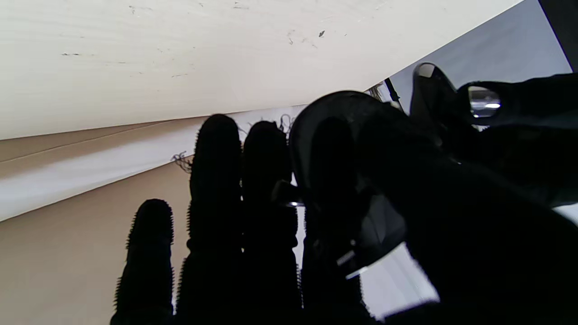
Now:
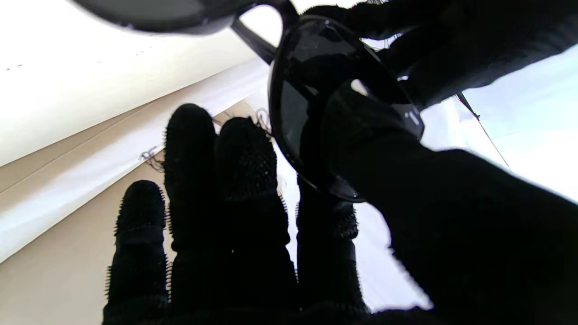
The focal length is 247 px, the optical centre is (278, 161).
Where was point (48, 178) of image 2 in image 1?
[41, 163]
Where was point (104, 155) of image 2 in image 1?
[103, 156]
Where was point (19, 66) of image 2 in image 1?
[77, 55]
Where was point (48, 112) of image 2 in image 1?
[75, 101]
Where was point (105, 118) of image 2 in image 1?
[118, 124]
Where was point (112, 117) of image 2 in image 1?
[124, 124]
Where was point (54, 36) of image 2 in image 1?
[119, 41]
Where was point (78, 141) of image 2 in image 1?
[84, 138]
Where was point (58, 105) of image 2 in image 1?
[87, 98]
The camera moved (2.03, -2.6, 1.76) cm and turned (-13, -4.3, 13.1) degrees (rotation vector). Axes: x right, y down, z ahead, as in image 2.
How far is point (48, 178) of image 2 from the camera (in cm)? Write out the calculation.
Same point in image 1: (41, 163)
Lens distortion: small
Without the rotation = (41, 163) rotated by (13, 4.3, -13.1) degrees = (74, 157)
Shift in x = 74 - 48 = 26 px
Pixels from centre = 74 - 278 = -204 px
Depth = (focal length * move right - pixels from centre * move ahead) / shift = (247 * 2.03 - (-204) * 1.76) / 26 = (501.41 - (-359.04)) / 26 = 860.45 / 26 = 33.1 cm
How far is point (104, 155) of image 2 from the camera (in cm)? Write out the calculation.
Same point in image 1: (103, 156)
Lens distortion: small
Without the rotation = (103, 156) rotated by (13, 4.3, -13.1) degrees = (125, 138)
Shift in x = 125 - 104 = 21 px
Pixels from centre = 125 - 278 = -153 px
Depth = (focal length * move right - pixels from centre * move ahead) / shift = (247 * 2.03 - (-153) * 1.76) / 21 = (501.41 - (-269.28)) / 21 = 770.69 / 21 = 36.7 cm
